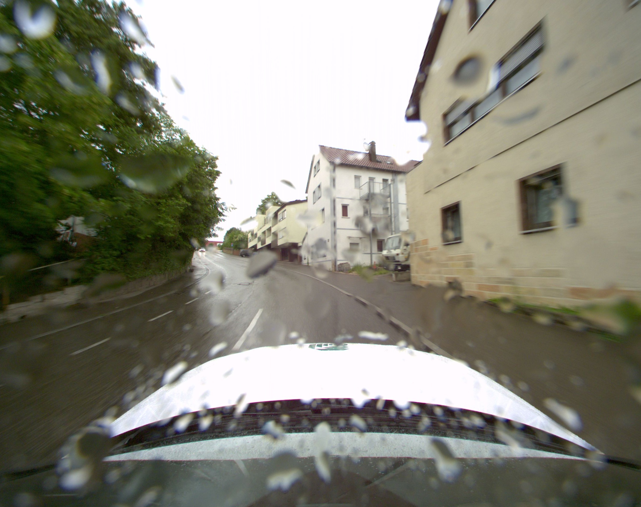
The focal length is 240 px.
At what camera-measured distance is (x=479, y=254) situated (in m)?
6.57

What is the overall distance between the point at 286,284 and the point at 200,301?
4.74 m

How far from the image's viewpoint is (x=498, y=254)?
5.99 m

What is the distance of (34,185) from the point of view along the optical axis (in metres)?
5.07

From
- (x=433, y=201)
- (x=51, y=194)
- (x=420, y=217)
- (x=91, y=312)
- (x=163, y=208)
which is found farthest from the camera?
(x=163, y=208)

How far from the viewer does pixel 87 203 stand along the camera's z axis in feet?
21.7

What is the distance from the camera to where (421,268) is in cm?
917

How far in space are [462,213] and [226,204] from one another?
14.1 m

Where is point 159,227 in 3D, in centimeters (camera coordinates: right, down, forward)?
(-675, -97, 980)

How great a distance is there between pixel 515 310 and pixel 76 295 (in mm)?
12248

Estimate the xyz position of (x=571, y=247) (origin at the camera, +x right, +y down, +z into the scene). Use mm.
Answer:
(4643, -87, 4517)

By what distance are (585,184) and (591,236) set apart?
0.94 metres

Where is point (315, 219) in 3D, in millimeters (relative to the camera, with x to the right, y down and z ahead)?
(-902, -3152, 23659)

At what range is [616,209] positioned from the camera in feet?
12.8

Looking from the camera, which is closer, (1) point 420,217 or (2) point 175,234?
(1) point 420,217

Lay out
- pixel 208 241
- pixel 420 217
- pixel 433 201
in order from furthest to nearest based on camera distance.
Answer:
1. pixel 208 241
2. pixel 420 217
3. pixel 433 201

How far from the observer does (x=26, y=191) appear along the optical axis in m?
4.86

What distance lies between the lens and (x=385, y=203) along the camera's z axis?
2123cm

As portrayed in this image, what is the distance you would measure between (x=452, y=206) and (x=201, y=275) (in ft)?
55.9

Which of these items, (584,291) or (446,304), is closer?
(584,291)

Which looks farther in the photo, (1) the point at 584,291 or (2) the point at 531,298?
(2) the point at 531,298

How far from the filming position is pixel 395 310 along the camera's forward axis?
20.1 feet

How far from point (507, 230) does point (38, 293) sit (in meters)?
12.3
